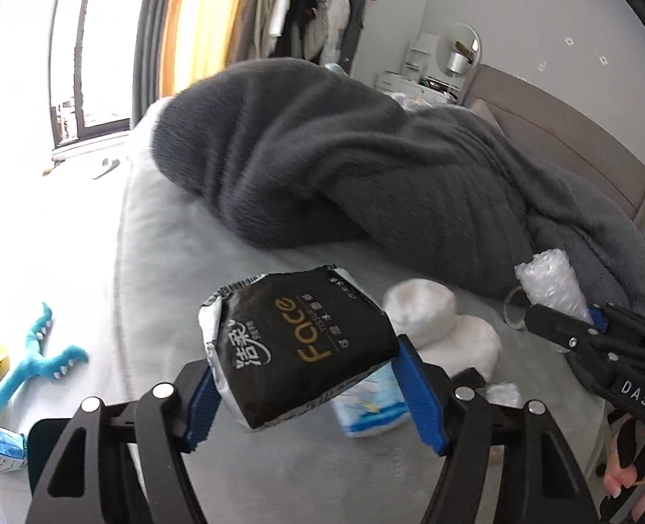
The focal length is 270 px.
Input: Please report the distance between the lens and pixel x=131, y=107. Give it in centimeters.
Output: About 118.0 centimeters.
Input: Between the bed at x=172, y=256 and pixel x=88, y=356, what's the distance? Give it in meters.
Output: Somewhere around 0.133 meters.
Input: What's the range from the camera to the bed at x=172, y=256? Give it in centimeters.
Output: Its depth is about 24.8 centimeters.
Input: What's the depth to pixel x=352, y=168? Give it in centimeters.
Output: Approximately 22.9 centimeters.
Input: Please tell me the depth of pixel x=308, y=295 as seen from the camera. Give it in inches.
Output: Around 4.2 inches.
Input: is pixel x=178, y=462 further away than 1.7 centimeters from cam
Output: Yes
